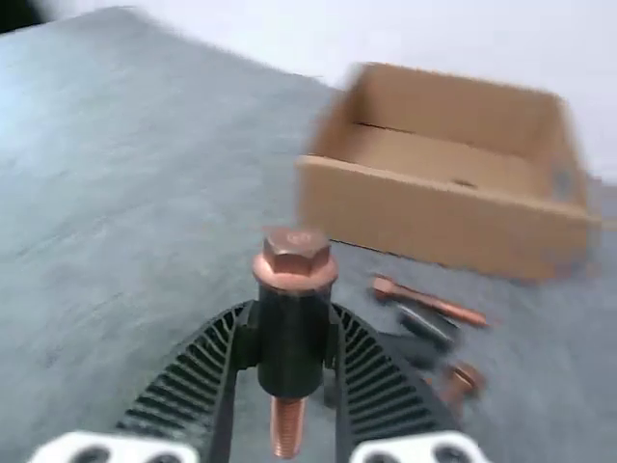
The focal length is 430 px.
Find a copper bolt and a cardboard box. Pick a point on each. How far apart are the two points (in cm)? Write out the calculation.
Copper bolt: pixel (387, 288), depth ≈ 28.4 cm
Cardboard box: pixel (453, 171), depth ≈ 40.7 cm
Offset in the image plane ≈ 12.5 cm
Depth offset = 40.7 - 28.4 = 12.3 cm
Straight-line distance = √(offset in the image plane² + depth offset²) = √(12.5² + 12.3²) = 17.5 cm
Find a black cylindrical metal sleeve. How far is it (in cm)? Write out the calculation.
Pixel: (292, 322)
Edges: (260, 341), (326, 343)
Apparent span = √((326 - 260)² + (343 - 341)²) = 66 px
Real span ≈ 1.8 cm
Depth = focal length · real span / apparent span = 430 · 1.8 / 66 = 11.7 cm
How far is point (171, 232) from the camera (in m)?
0.325
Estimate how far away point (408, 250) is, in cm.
31.8
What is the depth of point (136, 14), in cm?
64.6
